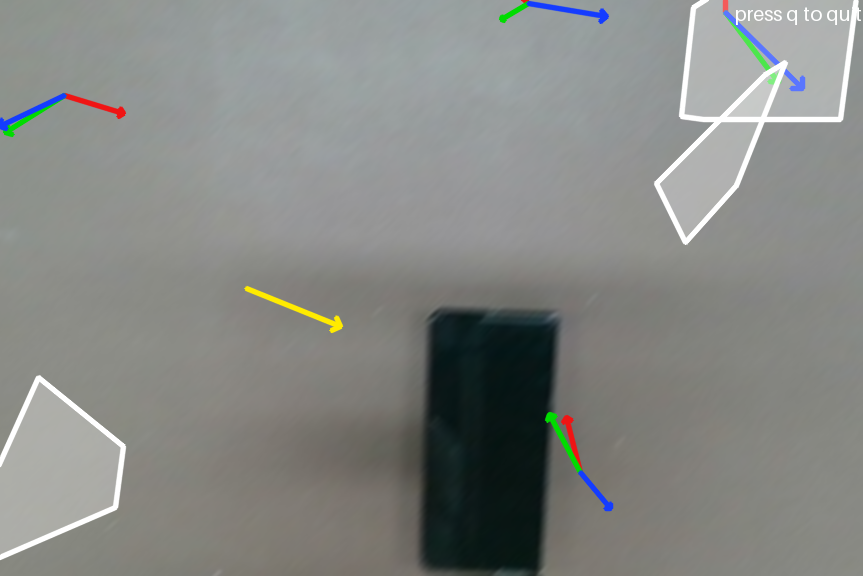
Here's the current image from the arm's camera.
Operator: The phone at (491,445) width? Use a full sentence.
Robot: From the image, the width of the phone at (491,445) is estimated at 7.0 centimetres.
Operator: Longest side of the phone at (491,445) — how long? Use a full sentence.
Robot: Along its longest axis, the phone at (491,445) measures 15.3 centimetres.
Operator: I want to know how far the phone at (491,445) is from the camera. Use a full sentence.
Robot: The range from the camera to the phone at (491,445) is 47.5 centimetres.
